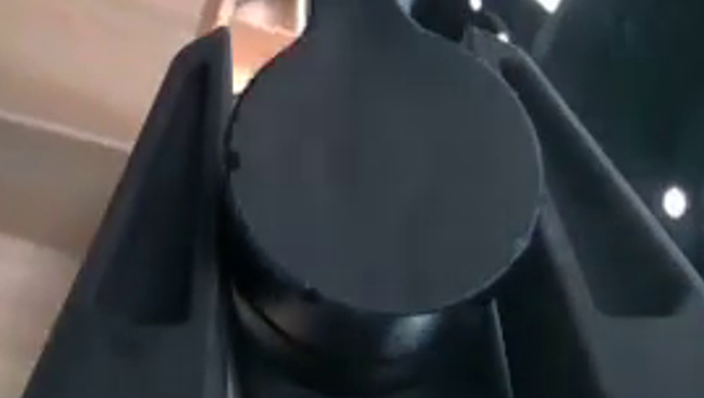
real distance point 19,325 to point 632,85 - 460 centimetres.
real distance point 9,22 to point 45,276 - 26 centimetres.
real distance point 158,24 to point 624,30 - 475 centimetres.
